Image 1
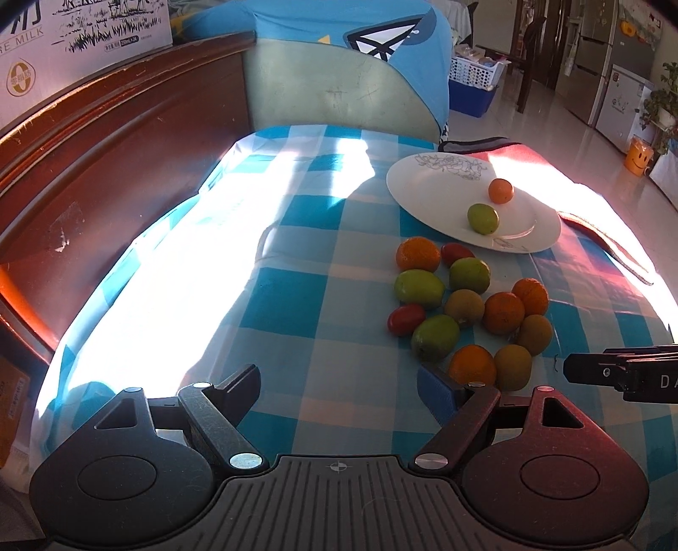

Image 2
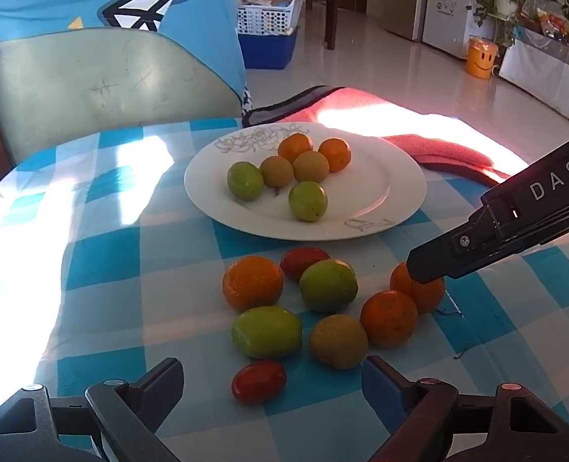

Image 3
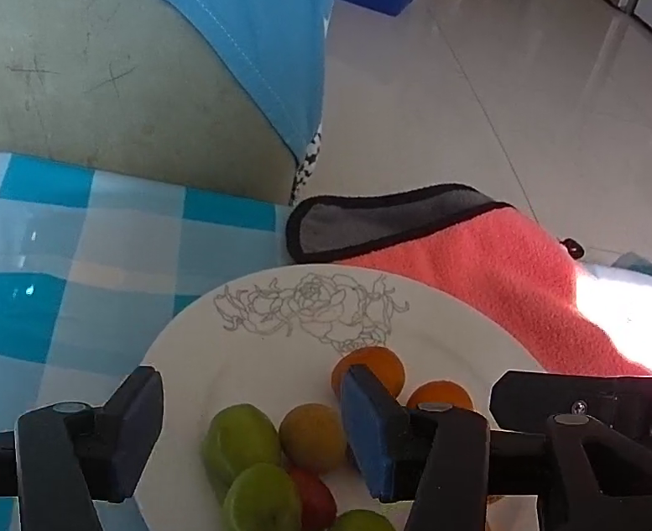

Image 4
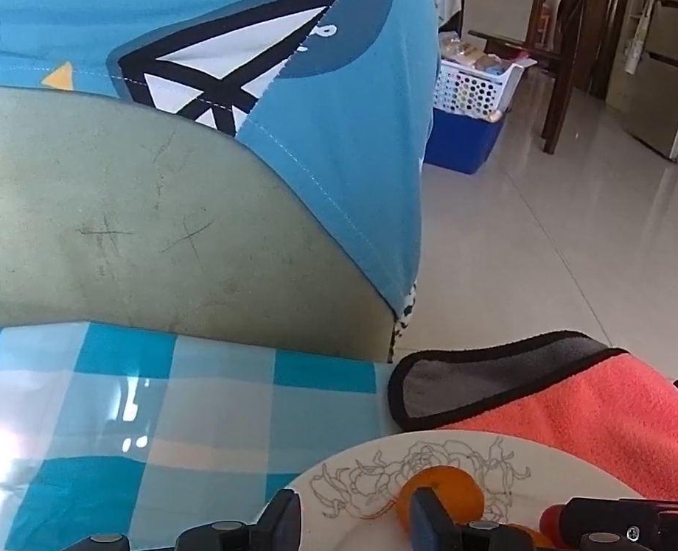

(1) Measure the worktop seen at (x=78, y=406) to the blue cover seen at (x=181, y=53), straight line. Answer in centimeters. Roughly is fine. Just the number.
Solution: 18
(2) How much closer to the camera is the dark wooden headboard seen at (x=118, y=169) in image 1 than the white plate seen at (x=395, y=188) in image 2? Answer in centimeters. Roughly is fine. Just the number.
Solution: 9
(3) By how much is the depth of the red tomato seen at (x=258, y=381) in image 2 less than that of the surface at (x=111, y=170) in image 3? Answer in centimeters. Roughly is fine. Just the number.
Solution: 21
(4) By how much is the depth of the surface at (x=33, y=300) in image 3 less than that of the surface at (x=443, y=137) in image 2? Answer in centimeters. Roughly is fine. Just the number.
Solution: 10
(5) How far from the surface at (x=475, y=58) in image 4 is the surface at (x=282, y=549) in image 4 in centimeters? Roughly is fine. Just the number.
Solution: 165
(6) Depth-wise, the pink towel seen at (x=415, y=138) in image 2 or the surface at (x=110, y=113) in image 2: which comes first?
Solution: pink towel seen at (x=415, y=138) in image 2
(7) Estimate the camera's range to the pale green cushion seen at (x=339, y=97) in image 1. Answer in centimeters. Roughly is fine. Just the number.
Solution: 42
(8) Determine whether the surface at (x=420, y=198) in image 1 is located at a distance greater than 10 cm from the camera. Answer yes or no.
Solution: yes
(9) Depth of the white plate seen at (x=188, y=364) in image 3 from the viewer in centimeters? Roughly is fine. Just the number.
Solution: 26
